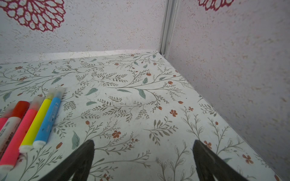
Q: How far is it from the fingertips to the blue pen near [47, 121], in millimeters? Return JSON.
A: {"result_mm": 197}
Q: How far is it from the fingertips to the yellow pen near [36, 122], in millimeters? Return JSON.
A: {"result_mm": 209}
